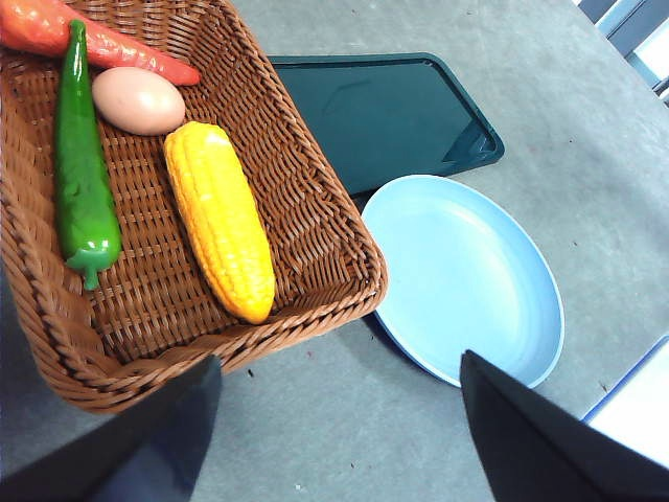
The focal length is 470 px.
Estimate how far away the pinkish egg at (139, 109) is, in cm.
30.6
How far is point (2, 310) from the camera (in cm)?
26.2
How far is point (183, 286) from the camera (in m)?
0.301
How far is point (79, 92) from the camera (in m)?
0.301
